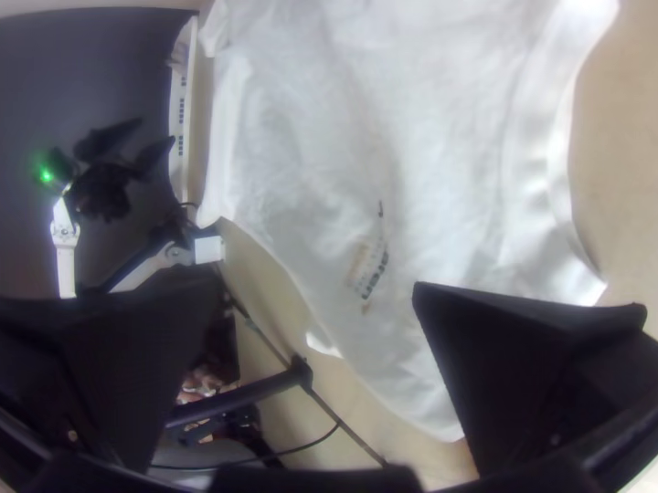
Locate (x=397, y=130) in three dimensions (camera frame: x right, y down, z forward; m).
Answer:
(0.050, -0.082, 0.210)

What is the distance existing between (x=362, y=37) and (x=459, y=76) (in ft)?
0.322

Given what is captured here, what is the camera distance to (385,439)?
312 mm

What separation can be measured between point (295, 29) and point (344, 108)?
12.3 cm

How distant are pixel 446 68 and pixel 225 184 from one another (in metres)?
0.392

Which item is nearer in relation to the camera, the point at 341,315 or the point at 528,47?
the point at 528,47

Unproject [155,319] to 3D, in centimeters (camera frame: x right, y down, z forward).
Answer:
(-4.3, 2.0, 7.0)

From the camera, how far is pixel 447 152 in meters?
0.189

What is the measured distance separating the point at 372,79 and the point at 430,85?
53mm

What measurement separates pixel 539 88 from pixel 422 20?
0.100 m

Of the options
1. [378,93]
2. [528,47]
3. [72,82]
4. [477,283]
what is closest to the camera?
[528,47]

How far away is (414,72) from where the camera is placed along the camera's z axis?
0.191 meters

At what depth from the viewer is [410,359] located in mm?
202

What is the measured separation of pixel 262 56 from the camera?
32.4 centimetres

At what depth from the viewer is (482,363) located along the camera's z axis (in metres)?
0.069

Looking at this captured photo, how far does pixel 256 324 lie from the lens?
54.4cm

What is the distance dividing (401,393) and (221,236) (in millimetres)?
505

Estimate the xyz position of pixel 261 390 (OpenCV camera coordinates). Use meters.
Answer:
(-0.087, 0.196, 0.385)

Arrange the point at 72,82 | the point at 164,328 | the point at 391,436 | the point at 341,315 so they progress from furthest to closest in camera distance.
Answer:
the point at 72,82 → the point at 391,436 → the point at 341,315 → the point at 164,328

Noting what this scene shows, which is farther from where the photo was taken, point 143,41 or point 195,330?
point 143,41

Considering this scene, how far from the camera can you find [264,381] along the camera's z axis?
0.399m

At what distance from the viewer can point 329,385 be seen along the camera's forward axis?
38.3cm

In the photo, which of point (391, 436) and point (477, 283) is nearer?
point (477, 283)
